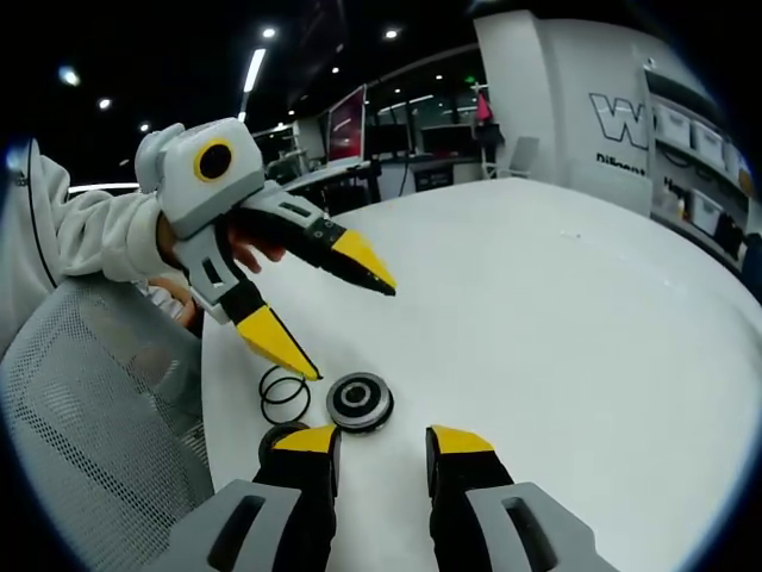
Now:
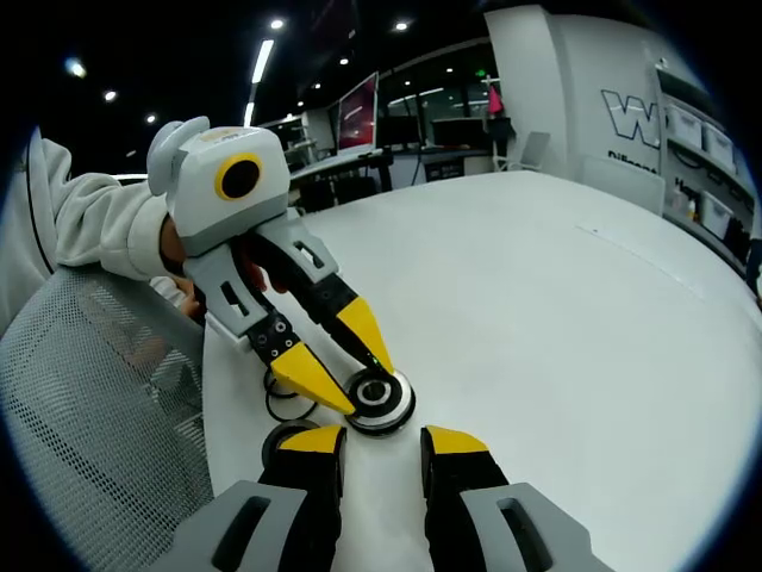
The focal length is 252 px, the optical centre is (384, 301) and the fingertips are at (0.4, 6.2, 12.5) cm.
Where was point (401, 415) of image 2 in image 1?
[379, 416]
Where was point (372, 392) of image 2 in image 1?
[353, 395]
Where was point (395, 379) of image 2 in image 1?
[375, 383]
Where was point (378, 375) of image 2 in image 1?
[360, 380]
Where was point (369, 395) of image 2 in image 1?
[351, 397]
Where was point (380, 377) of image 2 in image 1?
[362, 381]
